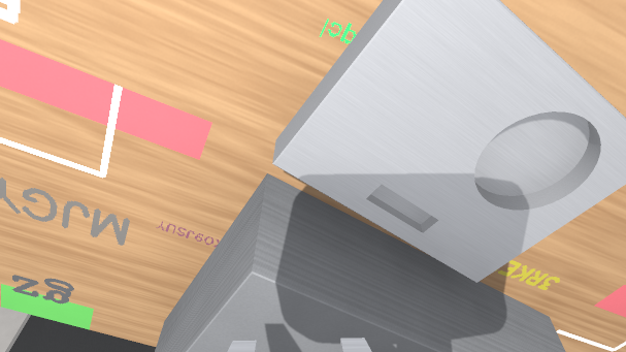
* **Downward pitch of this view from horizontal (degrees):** 54 deg
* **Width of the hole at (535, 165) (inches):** 1.6 inches
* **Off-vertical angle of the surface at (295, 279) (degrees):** 0 deg
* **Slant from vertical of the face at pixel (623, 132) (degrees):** 90 deg
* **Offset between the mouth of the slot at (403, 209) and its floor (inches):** 0.2 inches
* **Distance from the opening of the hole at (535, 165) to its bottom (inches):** 0.3 inches
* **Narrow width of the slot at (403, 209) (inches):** 0.3 inches
